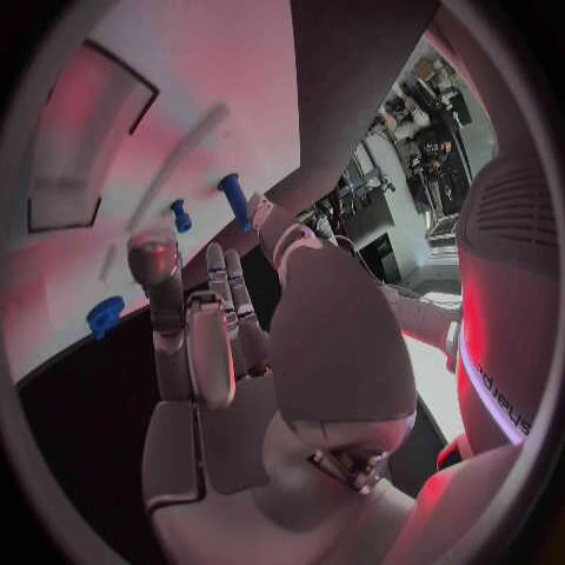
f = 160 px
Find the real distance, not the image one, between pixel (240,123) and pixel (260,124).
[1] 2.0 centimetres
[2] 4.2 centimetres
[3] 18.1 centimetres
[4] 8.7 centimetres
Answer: [1] 2.0 centimetres
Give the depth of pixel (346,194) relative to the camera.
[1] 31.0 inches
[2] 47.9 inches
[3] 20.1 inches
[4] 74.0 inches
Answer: [2] 47.9 inches
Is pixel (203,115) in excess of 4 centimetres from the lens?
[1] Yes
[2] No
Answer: [1] Yes
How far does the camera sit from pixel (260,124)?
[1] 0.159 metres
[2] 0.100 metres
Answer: [2] 0.100 metres
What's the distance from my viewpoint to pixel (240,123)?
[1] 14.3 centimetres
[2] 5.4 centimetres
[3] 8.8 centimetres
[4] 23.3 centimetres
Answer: [3] 8.8 centimetres
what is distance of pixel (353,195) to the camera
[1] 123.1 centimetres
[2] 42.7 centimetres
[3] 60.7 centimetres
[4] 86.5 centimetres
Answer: [1] 123.1 centimetres
